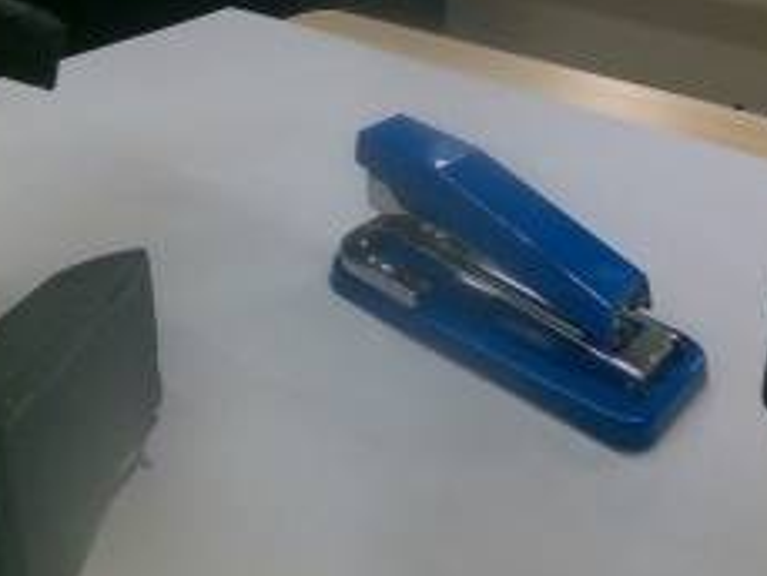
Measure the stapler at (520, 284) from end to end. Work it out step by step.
Physical size ≈ 12.6 cm
Endpoints: (374, 203), (699, 384)
Apparent size = √((699 − 374)² + (384 − 203)²) = 372 px
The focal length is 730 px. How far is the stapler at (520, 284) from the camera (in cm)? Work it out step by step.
Depth = focal length × physical size ÷ apparent size = 730 × 12.6 ÷ 372 = 24.7 cm
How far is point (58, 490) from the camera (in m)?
0.068
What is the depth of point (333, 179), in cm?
35.1
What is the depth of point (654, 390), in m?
0.213
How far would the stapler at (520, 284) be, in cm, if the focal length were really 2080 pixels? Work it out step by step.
Depth = focal length × physical size ÷ apparent size = 2080 × 12.6 ÷ 372 = 70.5 cm
